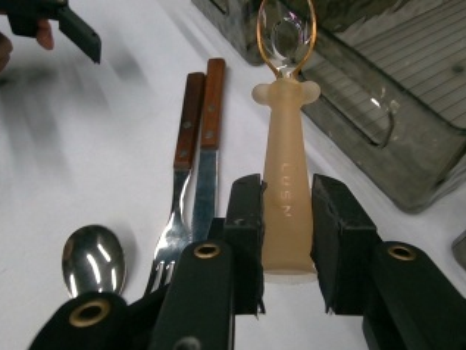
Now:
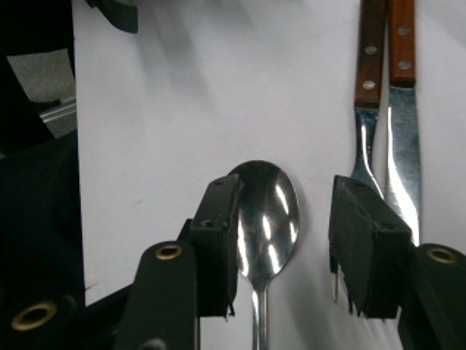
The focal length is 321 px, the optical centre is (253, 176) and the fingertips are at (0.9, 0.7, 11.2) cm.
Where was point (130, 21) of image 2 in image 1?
out of view
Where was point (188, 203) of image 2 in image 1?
[45, 267]
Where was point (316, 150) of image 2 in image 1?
[147, 207]
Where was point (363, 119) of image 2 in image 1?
[179, 179]
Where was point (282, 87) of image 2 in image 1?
[126, 158]
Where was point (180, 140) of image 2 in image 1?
[42, 213]
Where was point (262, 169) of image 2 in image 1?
[96, 231]
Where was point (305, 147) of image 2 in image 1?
[139, 206]
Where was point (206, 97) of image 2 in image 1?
[65, 173]
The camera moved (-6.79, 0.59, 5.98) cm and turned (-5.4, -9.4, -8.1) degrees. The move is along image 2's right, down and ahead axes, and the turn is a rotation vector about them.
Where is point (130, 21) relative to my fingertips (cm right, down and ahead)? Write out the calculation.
In image 1: out of view, so can't triangulate
Depth by eye ≈ 15.8 cm
Right of the camera ≈ -6.2 cm
Down from the camera ≈ -7.7 cm
Offset = (right, down, depth) - fingertips = (-6.2, -7.7, 15.8) - (0.9, 0.7, 11.2) = (-7.1, -8.4, 4.6) cm
Would the fingertips close on that exact spot? no
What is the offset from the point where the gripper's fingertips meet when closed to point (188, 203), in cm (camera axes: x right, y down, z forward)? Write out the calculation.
In image 1: (45, 267)
Lens distortion: small
With the camera's turn undone = (45, 267) rotated by (5.4, 9.4, 8.1) degrees = (108, 205)
Shift in x = 108 - 188 = -80 px
Pixels from centre = 108 - 253 = -145 px
Depth = (focal length × move right - pixels from centre × move ahead) / shift = (321 × (-6.79) - (-145) × 5.98) / (-80) = (-2179.59 - (-867.1)) / (-80) = -1312.49 / (-80) = 16.4 cm
Right of the camera = (x - centre x) × depth / focal length = (188 - 253) × 16.4 / 321 = -3.3 cm
Down from the camera = (y - centre y) × depth / focal length = (203 - 176) × 16.4 / 321 = 1.4 cm
Offset = (right, down, depth) - fingertips = (-3.3, 1.4, 16.4) - (0.9, 0.7, 11.2) = (-4.2, 0.7, 5.2) cm
Would the fingertips close on that exact spot? no
